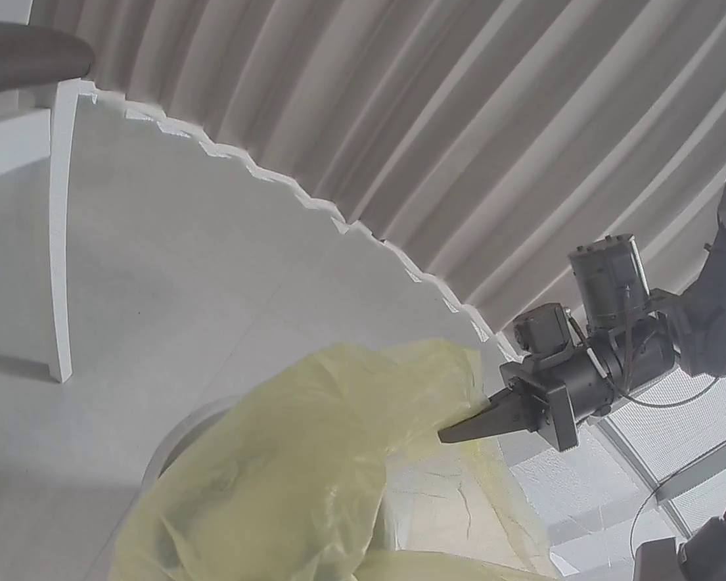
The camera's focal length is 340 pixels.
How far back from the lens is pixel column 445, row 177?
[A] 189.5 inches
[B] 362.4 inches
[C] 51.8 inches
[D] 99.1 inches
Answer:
C
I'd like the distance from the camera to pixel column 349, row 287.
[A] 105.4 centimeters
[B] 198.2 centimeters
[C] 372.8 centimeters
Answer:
A
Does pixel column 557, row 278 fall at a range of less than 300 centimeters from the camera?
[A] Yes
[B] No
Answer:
A
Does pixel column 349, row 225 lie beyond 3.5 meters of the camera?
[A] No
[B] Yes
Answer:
A
